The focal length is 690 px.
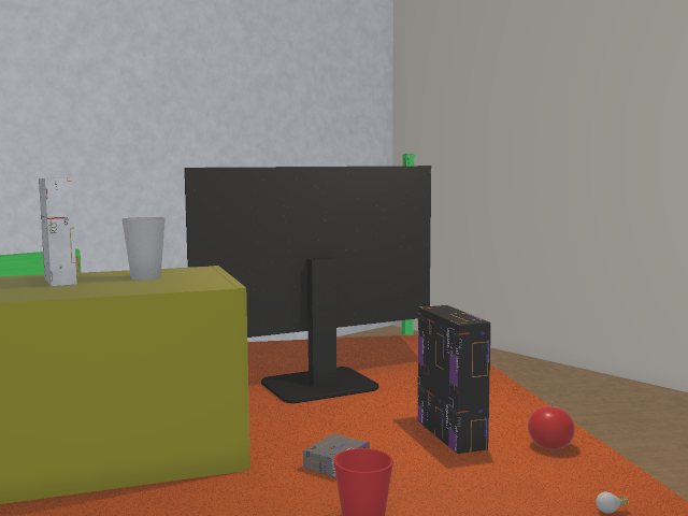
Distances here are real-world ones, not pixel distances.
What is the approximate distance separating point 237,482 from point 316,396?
38.9 centimetres

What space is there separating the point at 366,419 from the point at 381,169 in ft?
1.76

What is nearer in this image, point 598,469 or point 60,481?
point 60,481

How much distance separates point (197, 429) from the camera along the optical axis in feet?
3.39

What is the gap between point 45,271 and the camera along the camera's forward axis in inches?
43.72

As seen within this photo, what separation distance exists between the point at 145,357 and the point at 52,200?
0.941ft

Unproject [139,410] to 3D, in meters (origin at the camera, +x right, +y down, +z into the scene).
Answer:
(-0.301, 0.223, 1.001)

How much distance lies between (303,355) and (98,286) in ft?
2.52

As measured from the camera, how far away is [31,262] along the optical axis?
269.8 cm

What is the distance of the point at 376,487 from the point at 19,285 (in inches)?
24.96

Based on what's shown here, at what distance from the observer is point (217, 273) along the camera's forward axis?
1186mm

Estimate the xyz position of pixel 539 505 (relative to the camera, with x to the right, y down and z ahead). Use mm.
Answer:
(269, 342, 966)

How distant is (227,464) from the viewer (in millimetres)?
1056

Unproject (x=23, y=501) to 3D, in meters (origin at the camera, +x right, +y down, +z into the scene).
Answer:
(-0.456, 0.346, 0.960)

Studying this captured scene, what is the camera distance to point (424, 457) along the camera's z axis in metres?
1.12

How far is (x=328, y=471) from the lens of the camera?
3.456 feet

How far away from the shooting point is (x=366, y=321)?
1.52 meters

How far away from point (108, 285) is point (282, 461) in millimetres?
393

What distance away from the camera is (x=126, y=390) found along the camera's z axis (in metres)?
0.99
